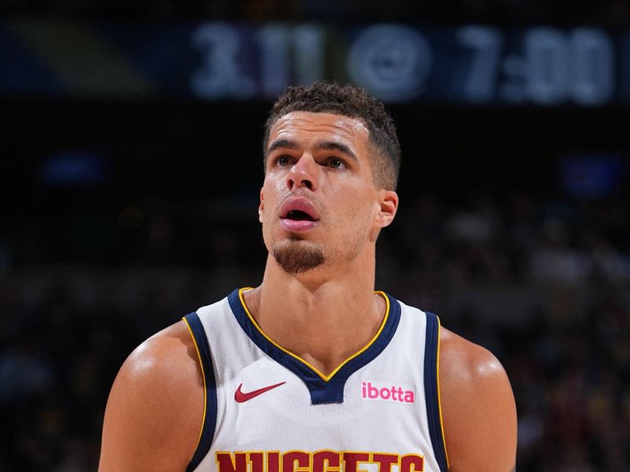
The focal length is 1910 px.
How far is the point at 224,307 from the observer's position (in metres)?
6.56

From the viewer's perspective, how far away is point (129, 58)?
2367 cm

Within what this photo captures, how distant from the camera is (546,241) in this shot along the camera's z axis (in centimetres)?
2427

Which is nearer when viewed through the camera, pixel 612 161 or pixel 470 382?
pixel 470 382

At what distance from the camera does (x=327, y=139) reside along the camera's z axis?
6301 millimetres

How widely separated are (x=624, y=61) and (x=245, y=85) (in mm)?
4760

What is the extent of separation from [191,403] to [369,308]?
94cm

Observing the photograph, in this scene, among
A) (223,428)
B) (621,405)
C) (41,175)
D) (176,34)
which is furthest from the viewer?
(41,175)

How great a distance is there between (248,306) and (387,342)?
51cm

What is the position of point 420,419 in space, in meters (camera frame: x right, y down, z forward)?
(0.34, 0.60, 6.18)

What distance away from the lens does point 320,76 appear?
23.4m

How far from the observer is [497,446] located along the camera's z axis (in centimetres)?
633

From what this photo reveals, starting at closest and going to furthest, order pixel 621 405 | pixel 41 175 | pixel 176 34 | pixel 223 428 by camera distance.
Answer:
pixel 223 428, pixel 621 405, pixel 176 34, pixel 41 175

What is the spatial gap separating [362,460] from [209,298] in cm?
1663

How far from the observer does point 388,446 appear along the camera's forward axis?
6.04 meters

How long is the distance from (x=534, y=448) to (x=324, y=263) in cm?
1232

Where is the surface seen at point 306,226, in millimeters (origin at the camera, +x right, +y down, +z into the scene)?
(-27, -29, 6066)

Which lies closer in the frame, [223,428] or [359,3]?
[223,428]

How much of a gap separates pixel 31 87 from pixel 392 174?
17.2 metres

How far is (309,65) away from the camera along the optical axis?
23.4m

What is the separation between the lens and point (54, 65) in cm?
2364

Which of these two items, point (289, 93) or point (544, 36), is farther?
point (544, 36)

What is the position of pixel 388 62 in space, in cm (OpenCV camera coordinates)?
(91, -215, 2362)
